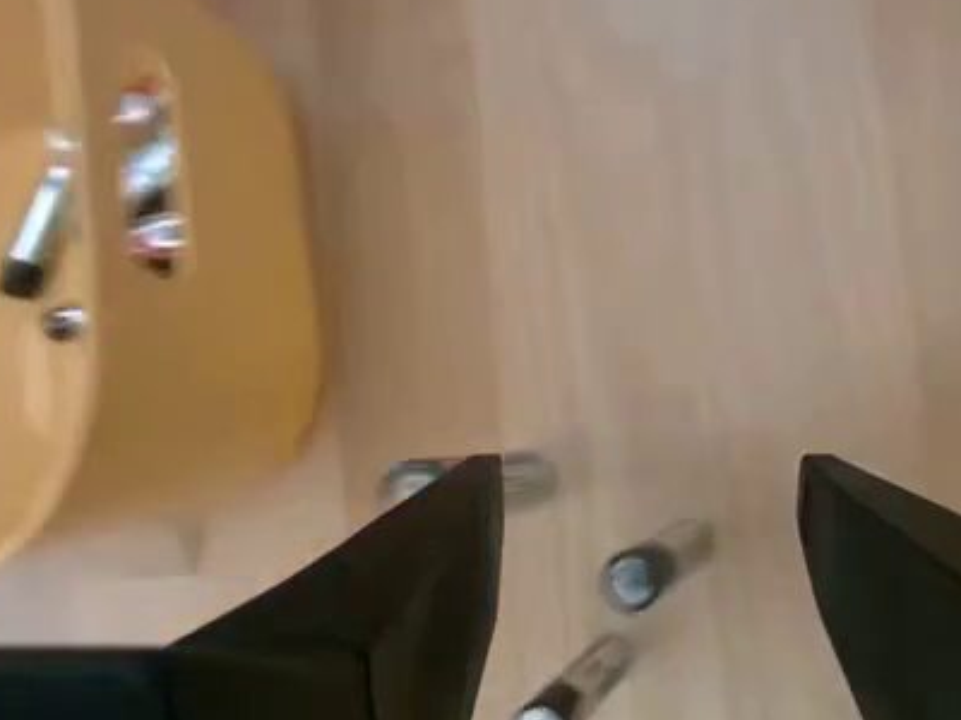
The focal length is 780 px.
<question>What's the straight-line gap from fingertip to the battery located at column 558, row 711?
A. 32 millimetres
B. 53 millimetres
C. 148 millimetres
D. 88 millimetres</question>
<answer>B</answer>
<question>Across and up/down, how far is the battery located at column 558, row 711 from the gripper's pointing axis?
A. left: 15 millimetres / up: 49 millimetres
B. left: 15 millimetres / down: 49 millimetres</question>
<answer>B</answer>
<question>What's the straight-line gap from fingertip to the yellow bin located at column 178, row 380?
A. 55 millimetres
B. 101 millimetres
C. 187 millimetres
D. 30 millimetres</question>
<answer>B</answer>
